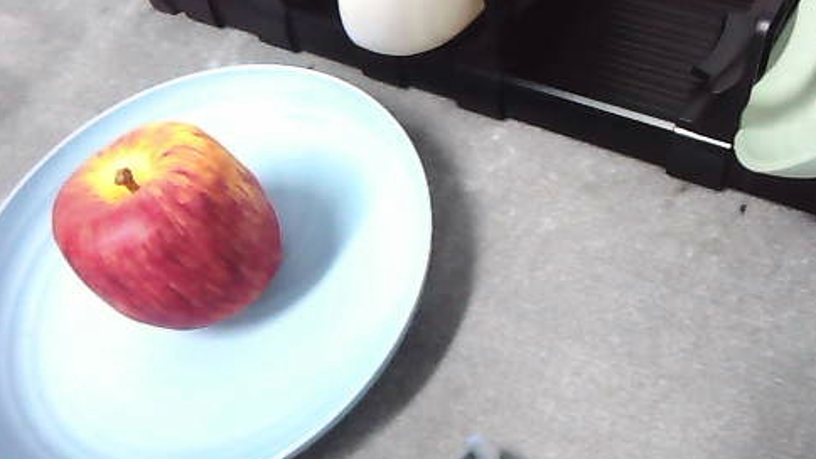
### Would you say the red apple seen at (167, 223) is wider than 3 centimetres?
yes

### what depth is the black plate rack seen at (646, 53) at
33.5 centimetres

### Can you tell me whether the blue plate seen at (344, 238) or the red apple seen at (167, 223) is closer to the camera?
the red apple

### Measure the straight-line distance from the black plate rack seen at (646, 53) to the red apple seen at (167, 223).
21.2 centimetres

